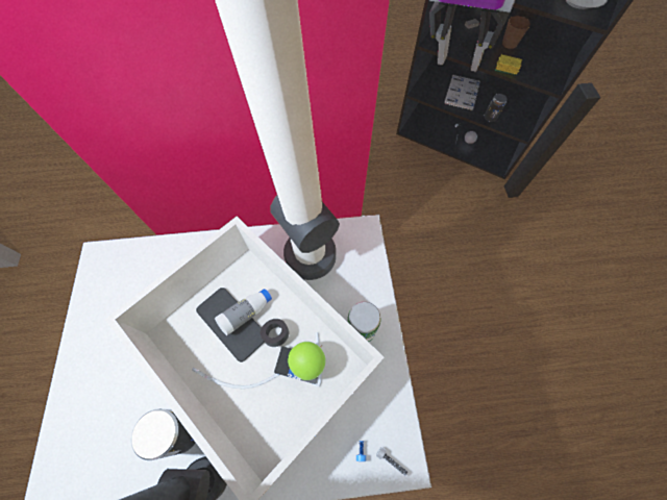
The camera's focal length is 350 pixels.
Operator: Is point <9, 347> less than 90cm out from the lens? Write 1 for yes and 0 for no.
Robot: 0
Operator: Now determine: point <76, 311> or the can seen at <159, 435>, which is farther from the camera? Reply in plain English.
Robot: Point <76, 311>, by depth.
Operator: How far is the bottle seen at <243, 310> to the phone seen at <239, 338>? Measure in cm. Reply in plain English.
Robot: About 6.2cm.
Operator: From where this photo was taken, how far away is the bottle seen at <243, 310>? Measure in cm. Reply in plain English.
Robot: Close to 69.9cm.
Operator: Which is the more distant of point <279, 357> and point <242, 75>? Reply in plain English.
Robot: Point <279, 357> is deeper.
